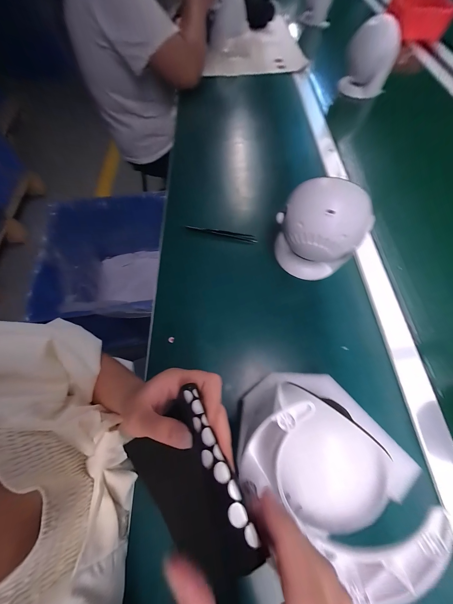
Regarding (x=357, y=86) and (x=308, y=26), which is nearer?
(x=357, y=86)

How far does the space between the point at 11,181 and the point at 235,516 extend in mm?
1841

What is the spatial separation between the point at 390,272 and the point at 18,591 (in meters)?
0.568

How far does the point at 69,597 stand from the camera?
157mm

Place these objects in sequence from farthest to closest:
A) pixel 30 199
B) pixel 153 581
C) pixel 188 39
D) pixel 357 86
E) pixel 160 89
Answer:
pixel 30 199, pixel 160 89, pixel 357 86, pixel 188 39, pixel 153 581

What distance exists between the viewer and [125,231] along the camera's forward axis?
0.778 metres

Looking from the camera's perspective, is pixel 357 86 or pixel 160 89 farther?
pixel 160 89

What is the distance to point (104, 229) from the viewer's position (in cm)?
74.7

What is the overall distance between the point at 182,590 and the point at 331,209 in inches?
13.11

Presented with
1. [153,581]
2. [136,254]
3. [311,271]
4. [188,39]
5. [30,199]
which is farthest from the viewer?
[30,199]

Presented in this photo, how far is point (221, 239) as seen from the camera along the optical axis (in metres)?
0.407

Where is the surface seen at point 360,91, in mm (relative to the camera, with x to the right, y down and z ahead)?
(384, -605, 632)

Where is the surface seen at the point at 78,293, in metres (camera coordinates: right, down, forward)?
(-0.480, -0.026, 0.714)

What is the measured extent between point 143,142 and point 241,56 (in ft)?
1.391

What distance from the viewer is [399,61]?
34.75 inches

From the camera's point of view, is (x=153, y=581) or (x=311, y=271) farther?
(x=311, y=271)

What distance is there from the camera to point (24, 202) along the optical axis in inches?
51.23

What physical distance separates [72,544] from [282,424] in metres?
0.205

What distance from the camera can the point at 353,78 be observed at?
61.8 cm

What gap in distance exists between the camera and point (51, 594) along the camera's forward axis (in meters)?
0.154

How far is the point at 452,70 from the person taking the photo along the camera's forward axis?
90.3 cm

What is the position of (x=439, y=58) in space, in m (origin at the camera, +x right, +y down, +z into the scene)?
(0.853, -0.974, 0.879)

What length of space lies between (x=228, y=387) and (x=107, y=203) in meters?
0.669
